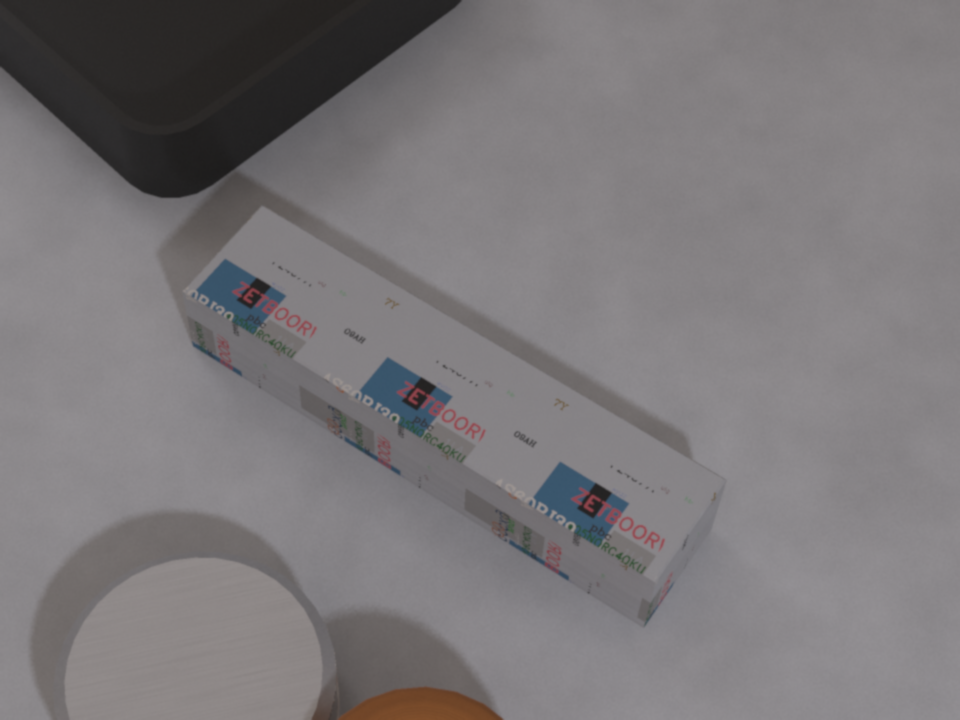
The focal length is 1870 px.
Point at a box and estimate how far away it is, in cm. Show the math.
Pixel: (454, 413)
Opposite edges: (212, 258), (690, 557)
Span in the image = sqrt((690 - 212)^2 + (557 - 258)^2) = 564 px
Real span: about 19.0 cm
Distance = focal length * real span / span in the image = 1870 * 19.0 / 564 = 63.0 cm
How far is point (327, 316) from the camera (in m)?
0.63
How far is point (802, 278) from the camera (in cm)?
68.5
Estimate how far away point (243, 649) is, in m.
0.57
